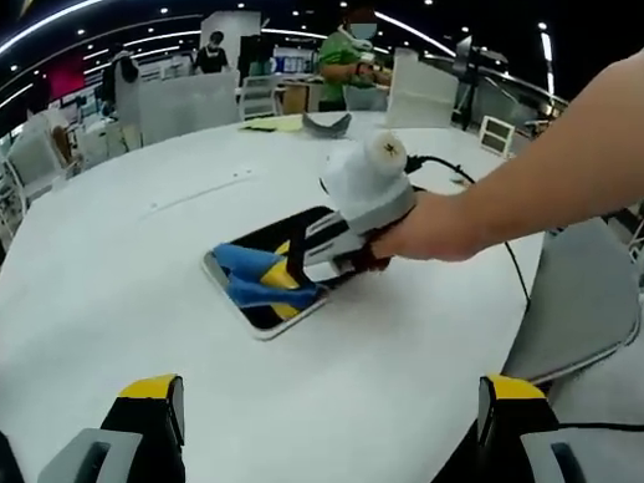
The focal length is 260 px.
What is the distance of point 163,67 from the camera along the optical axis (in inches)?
159.71

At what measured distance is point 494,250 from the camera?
16.64 inches

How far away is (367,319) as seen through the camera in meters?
0.287

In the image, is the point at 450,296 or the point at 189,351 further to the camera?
the point at 450,296

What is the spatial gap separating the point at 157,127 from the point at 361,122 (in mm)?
918

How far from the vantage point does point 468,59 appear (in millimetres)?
1548

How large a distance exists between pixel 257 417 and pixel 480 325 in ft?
0.933

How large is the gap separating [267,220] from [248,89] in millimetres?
2862

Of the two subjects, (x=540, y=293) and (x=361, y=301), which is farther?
(x=540, y=293)

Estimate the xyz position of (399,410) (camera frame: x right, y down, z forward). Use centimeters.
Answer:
(7.3, 15.6, 20.2)

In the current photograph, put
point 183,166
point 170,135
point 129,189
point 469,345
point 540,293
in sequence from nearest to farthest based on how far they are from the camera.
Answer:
point 469,345 < point 540,293 < point 129,189 < point 183,166 < point 170,135

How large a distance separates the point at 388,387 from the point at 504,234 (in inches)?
7.01

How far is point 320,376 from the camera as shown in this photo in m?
0.229

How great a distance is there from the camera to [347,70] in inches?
52.54

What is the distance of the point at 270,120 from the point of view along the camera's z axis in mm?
1083

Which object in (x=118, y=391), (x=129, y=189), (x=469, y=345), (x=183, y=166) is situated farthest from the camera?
(x=183, y=166)

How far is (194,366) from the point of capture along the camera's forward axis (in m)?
0.221

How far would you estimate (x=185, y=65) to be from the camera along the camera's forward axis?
168.19 inches

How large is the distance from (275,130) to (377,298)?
2.702 ft

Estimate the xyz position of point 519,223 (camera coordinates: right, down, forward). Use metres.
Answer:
(0.163, -0.019, 0.174)

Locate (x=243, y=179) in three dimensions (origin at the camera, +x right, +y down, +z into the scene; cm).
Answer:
(-17.4, -13.8, 55.7)

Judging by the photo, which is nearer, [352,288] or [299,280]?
[299,280]

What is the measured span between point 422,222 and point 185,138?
38.12 inches
